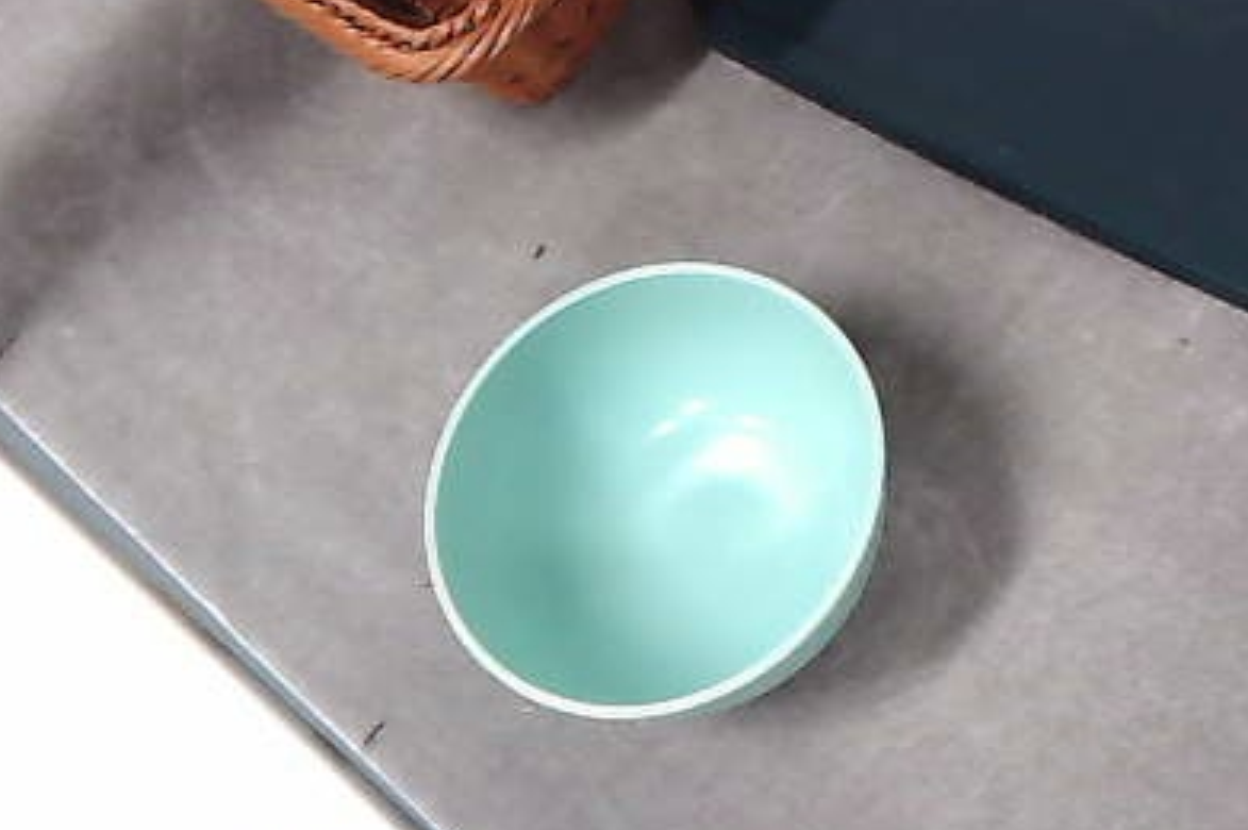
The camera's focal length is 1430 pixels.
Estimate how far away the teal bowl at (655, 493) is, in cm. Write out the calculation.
Physical size ≈ 11.7 cm
Edges: (654, 266), (654, 716)
Size in the image = 716 - 266 = 450 px
Distance from the camera = focal length · physical size / size in the image = 1430 · 11.7 / 450 = 37.2 cm
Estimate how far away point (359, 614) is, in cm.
43.5
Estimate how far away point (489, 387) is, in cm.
37.6
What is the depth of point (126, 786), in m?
0.442
